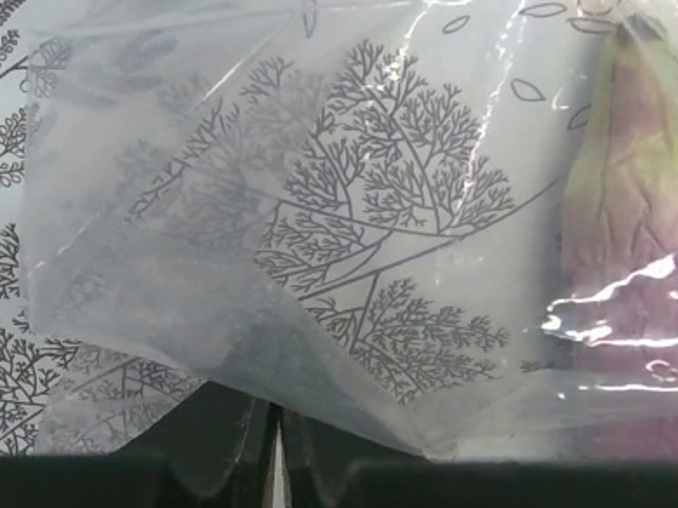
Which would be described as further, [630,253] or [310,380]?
[630,253]

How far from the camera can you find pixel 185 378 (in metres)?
0.16

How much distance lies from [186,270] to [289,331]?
26 mm

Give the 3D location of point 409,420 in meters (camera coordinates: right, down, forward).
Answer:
(0.017, 0.040, 0.165)

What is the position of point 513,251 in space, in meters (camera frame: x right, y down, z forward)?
(0.036, -0.001, 0.143)

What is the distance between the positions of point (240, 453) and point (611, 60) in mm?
95

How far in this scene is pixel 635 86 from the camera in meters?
0.13

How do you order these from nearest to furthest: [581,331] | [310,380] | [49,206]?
1. [310,380]
2. [49,206]
3. [581,331]

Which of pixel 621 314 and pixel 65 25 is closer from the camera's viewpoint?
pixel 65 25

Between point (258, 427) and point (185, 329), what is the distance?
66 millimetres

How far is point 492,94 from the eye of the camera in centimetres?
12.7

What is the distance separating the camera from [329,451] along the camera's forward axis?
7.9 cm

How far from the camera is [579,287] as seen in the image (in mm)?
148

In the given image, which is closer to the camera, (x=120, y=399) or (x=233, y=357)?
(x=233, y=357)

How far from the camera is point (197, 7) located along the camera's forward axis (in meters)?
0.12

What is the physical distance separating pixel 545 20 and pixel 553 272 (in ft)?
0.17

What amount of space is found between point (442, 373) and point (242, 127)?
0.239ft

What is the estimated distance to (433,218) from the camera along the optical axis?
0.14 meters

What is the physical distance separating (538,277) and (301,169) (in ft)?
0.18

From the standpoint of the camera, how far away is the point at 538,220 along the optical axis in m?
0.14

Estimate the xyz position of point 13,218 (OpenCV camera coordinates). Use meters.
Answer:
(-0.066, -0.007, 0.133)

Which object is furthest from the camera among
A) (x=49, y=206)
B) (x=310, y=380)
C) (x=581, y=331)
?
(x=581, y=331)

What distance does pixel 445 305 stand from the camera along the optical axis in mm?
149
